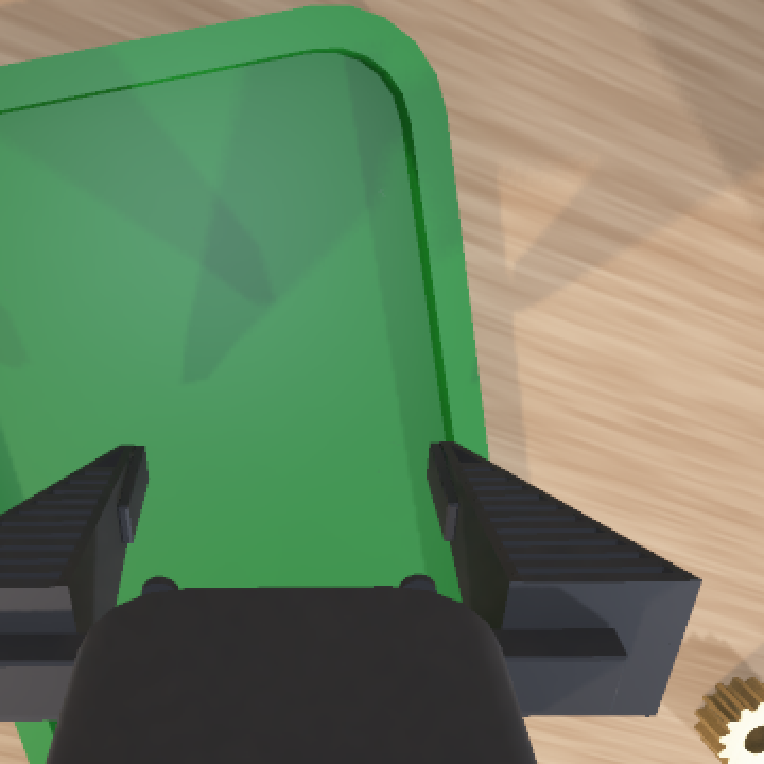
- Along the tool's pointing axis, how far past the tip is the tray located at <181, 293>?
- about 0.022 meters
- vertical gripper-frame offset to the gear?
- down: 0.086 meters
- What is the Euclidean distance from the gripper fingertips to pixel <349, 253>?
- about 0.047 meters
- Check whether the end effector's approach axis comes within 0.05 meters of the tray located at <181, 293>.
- yep
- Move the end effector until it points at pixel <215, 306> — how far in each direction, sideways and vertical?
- left: 0.016 meters, up: 0.025 meters
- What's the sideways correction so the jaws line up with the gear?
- right: 0.122 meters
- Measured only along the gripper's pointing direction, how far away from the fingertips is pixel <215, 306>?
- about 0.023 meters
